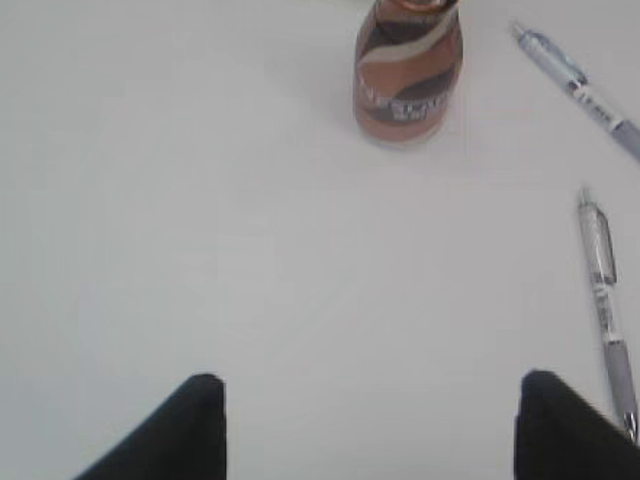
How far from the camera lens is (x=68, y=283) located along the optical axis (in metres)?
0.419

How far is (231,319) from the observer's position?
40.9cm

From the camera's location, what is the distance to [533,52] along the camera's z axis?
450mm

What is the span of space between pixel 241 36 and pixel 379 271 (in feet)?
0.586

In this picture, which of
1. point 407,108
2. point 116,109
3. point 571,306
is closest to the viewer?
point 407,108

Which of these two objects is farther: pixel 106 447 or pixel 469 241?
pixel 469 241

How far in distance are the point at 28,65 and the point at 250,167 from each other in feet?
0.515

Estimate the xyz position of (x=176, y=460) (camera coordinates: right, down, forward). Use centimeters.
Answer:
(-1.8, 2.9, 9.4)

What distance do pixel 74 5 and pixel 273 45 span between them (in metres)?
0.132

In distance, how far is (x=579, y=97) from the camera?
440mm

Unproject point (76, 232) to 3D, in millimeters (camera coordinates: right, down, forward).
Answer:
(-142, -4, 428)

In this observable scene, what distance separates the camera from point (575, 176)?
429 millimetres

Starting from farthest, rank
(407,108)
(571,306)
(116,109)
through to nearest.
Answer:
(116,109)
(571,306)
(407,108)

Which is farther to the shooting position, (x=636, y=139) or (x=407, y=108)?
(x=636, y=139)

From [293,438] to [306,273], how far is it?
0.303 ft

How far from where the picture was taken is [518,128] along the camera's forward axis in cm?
43.9

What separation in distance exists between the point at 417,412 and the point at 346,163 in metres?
0.153

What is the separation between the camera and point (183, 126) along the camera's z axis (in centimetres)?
44.6

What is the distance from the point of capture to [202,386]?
4.43 inches

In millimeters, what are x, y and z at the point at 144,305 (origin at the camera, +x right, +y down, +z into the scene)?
(-100, 37, 413)

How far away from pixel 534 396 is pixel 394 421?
0.968 ft

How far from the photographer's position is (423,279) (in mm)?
413
